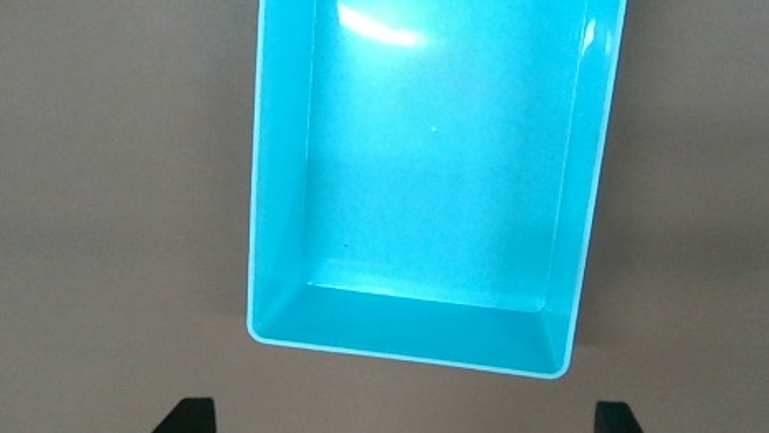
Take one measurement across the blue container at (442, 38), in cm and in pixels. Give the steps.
Real span ≈ 24.3 cm
Edges: (255, 119), (603, 149)
Apparent span = √((603 - 255)² + (149 - 119)²) = 349 px
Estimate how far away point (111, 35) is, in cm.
53.6
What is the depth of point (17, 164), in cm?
56.4
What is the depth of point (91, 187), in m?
0.56
